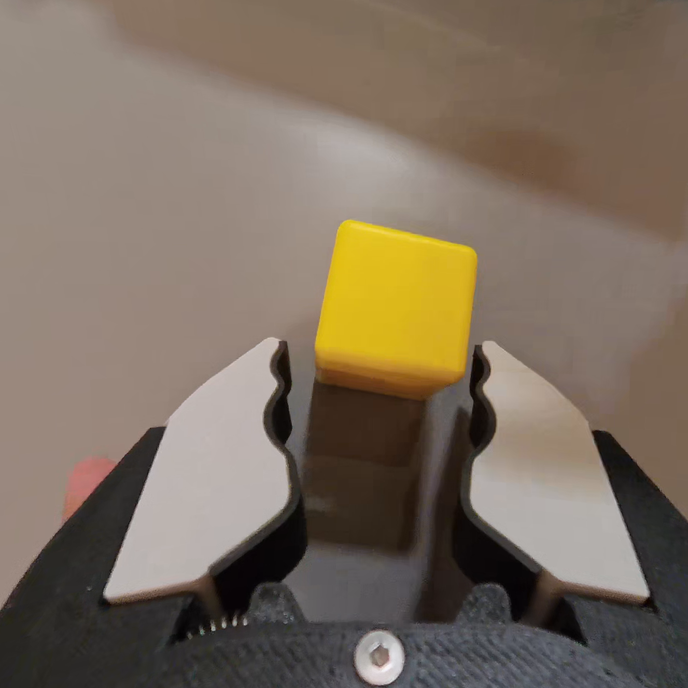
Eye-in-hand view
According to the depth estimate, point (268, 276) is 16cm from the camera.
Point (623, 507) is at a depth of 7cm.
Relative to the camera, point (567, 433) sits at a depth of 8cm.
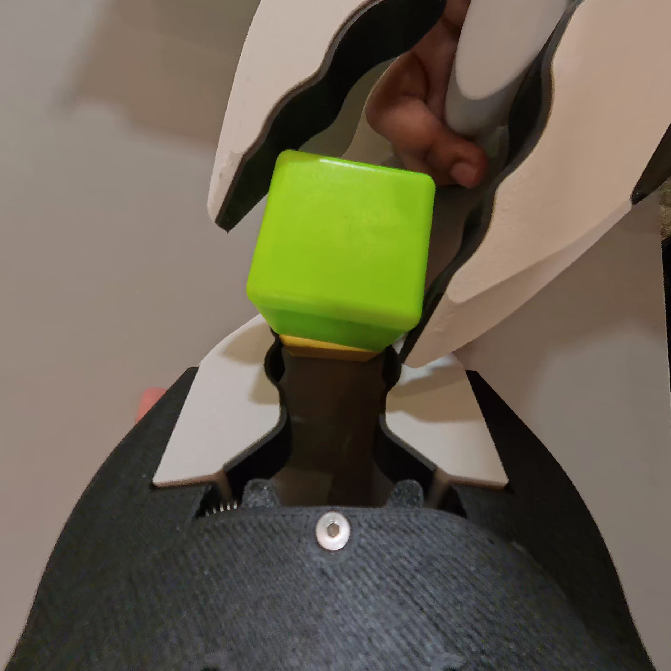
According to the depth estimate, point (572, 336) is 16cm from the camera.
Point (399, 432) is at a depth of 7cm.
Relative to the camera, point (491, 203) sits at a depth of 6cm.
